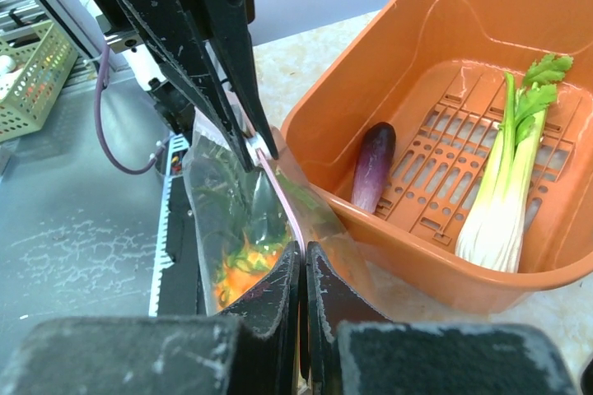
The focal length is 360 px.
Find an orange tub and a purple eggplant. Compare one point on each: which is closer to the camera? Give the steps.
Orange tub: pixel (415, 77), depth: about 52.0 cm
Purple eggplant: pixel (374, 164), depth: about 42.9 cm
Comparison: 42.9 < 52.0
Answer: purple eggplant
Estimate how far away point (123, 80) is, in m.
0.751
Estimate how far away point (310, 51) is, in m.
0.669
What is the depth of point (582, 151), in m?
0.419
